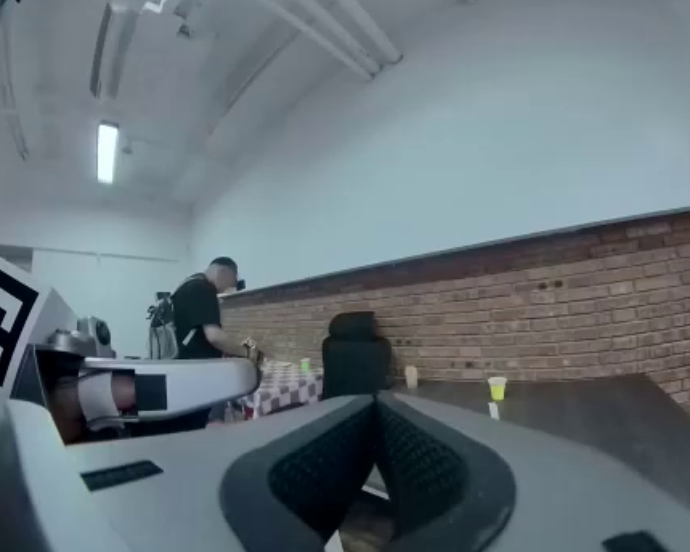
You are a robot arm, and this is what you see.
distance from camera to the spot at (320, 66) in meters? Answer in a sentence.
The camera sees the spot at (320, 66) at a depth of 1.60 metres.
the depth at the spot at (304, 103) in meters? Answer in a sentence.
In this image, the depth of the spot at (304, 103) is roughly 1.85 metres.
What's the camera depth reading for the spot at (507, 395) in meters? Answer in a sentence.
In camera coordinates, the spot at (507, 395) has a depth of 0.78 metres.
which is nearer, the spot at (368, 296) or the spot at (323, 331)
Answer in a sentence.
Between the spot at (323, 331) and the spot at (368, 296), the nearer to the camera turns out to be the spot at (368, 296).
